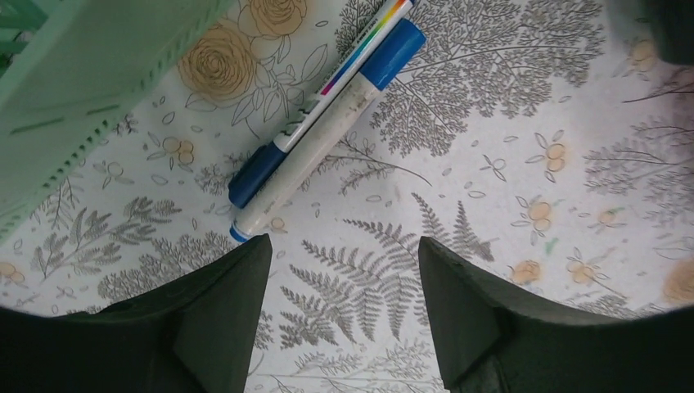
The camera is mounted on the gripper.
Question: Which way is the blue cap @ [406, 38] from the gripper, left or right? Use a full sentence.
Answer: To grasp the blue cap @ [406, 38], the jaws have to slide right.

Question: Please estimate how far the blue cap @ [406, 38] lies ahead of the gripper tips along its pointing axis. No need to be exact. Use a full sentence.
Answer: In the pointing direction, the distance still to close between the jaws and the blue cap @ [406, 38] is 8 centimetres.

